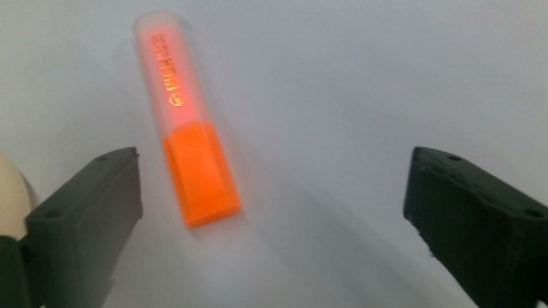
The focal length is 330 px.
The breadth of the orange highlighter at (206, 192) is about 23 millimetres.
